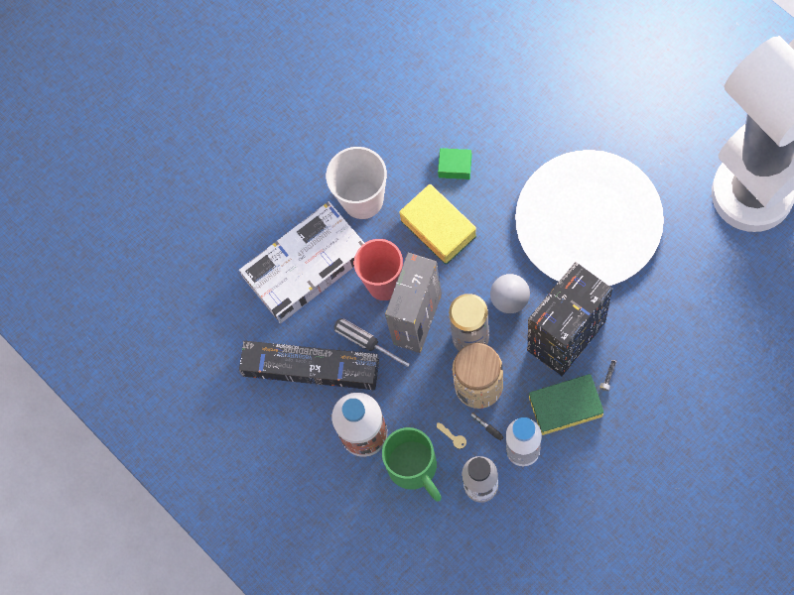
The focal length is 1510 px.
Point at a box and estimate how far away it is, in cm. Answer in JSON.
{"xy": [309, 365], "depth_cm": 214.5}
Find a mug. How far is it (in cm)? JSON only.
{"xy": [411, 460], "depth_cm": 212.8}
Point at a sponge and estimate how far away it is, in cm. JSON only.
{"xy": [566, 404], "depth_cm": 211.3}
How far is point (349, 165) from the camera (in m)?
2.21
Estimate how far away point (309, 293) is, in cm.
218.3
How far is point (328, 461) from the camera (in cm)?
214.1
